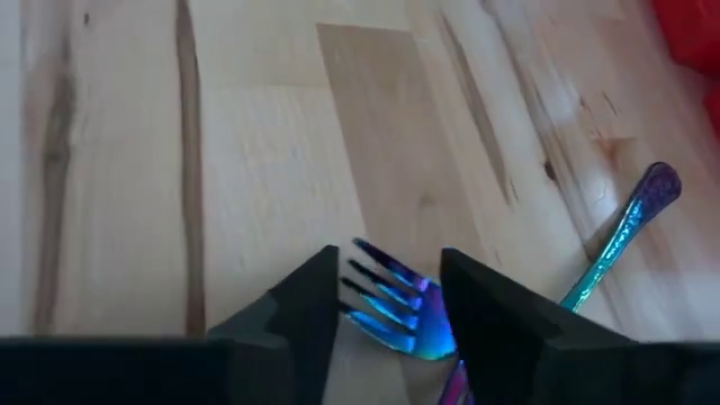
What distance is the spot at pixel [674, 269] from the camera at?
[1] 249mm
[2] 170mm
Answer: 2
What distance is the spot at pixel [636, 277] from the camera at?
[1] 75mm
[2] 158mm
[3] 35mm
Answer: 2
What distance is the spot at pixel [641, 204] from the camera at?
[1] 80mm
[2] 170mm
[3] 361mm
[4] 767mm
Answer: 2
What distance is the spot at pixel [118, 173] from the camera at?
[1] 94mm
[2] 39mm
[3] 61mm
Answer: 1
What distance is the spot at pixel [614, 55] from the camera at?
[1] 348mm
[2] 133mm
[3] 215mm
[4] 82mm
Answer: 3
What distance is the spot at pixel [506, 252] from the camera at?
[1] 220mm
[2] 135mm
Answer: 2
